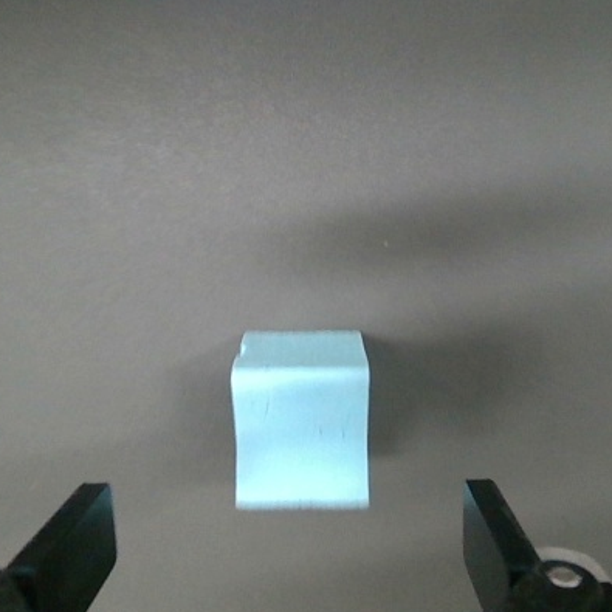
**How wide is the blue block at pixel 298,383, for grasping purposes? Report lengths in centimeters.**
Just about 5.4 cm.

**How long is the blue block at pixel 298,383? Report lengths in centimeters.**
around 7.9 cm

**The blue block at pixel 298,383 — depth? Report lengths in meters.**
Around 0.242 m.

